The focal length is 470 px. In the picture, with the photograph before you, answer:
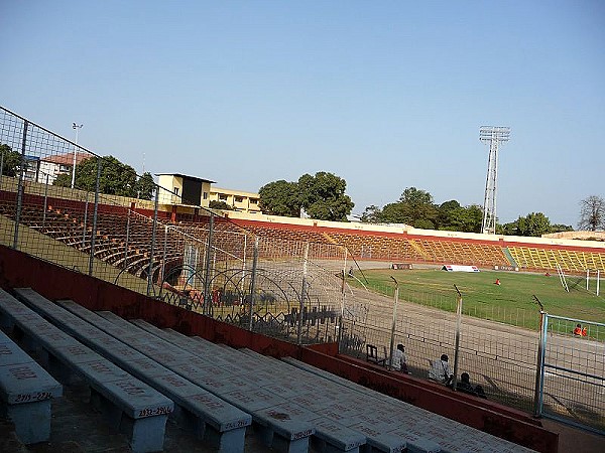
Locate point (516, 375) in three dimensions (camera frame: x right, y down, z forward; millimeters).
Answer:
(4717, 3297, 10383)

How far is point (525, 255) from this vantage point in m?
58.1

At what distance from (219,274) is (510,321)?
1437cm

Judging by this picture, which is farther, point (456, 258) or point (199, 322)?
point (456, 258)

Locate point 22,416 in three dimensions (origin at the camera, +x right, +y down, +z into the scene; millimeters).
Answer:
(-1376, 934, 2318)

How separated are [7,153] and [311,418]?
552 cm

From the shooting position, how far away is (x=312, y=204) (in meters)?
76.7

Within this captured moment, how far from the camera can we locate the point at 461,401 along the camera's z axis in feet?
22.3

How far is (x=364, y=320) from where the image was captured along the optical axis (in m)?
12.8

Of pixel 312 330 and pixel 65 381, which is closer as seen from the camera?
pixel 65 381

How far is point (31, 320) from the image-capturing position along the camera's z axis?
3.96 metres

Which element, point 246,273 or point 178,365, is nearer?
point 178,365

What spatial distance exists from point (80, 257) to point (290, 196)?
238ft

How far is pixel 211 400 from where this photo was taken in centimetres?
305

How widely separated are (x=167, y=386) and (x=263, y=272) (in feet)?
18.5

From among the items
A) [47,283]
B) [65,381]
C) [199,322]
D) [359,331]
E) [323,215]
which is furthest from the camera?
[323,215]

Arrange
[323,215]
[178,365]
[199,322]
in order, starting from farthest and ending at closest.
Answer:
[323,215], [199,322], [178,365]

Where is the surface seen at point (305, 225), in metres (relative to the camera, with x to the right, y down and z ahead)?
(0.27, -0.05, 51.00)

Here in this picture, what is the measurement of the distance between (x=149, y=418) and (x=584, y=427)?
625 centimetres

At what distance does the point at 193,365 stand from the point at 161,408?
1.68m

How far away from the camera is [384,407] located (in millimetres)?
5320

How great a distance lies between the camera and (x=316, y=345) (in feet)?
28.3

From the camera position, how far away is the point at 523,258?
189 ft
